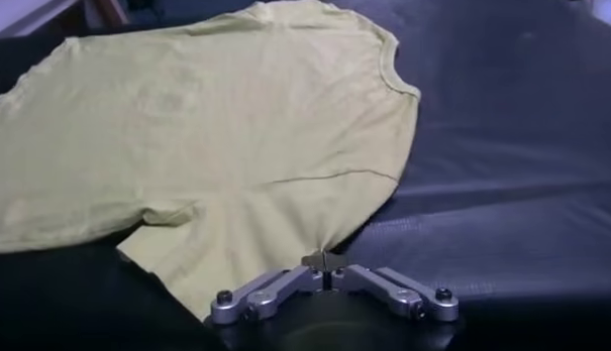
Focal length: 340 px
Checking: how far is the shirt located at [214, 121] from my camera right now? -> 38.3 cm
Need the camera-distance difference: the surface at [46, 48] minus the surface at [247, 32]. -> 10.3 cm
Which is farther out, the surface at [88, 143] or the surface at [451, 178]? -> The surface at [88, 143]
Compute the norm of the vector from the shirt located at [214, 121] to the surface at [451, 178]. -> 25.8 cm
